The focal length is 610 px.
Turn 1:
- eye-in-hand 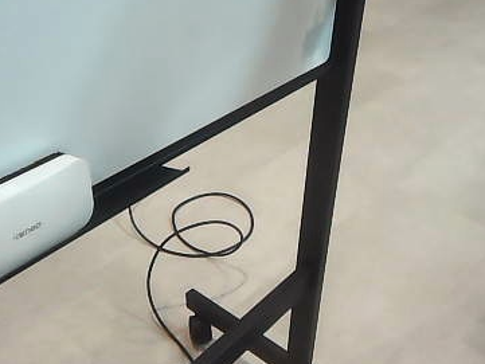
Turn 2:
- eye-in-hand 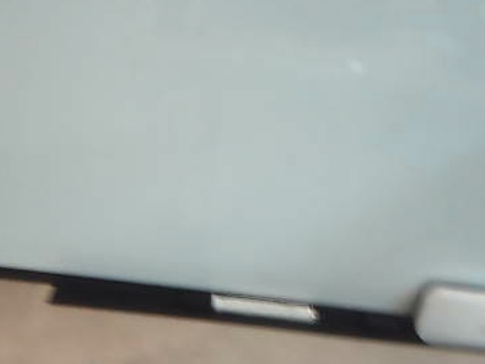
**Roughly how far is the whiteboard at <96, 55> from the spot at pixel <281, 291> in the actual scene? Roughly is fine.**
Straight-line distance, the whiteboard at <96, 55> to the spot at pixel <281, 291>: 1 foot.

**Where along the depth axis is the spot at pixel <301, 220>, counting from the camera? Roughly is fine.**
The distance between the camera and the spot at pixel <301, 220> comes out to 2 feet.

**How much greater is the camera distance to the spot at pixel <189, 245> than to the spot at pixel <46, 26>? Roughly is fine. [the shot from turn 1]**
From the camera, the spot at pixel <189, 245> is more distant than the spot at pixel <46, 26> by 3 feet.

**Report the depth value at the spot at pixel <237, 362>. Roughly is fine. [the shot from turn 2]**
Looking through the camera, the spot at pixel <237, 362> is about 5 feet away.

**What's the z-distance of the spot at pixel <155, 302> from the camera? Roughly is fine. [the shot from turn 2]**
The spot at pixel <155, 302> appears at a camera distance of 2 feet.

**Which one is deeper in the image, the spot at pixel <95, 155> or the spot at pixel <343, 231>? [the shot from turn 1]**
From the camera's viewpoint, the farther of the spot at pixel <343, 231> and the spot at pixel <95, 155> is the spot at pixel <343, 231>.

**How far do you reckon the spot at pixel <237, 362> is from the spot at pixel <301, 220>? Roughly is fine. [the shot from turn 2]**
The real-world distance between the spot at pixel <237, 362> and the spot at pixel <301, 220> is approximately 3 feet.

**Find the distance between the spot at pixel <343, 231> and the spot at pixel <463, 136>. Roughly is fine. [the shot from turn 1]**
Going straight from the spot at pixel <343, 231> to the spot at pixel <463, 136> covers 2 feet.

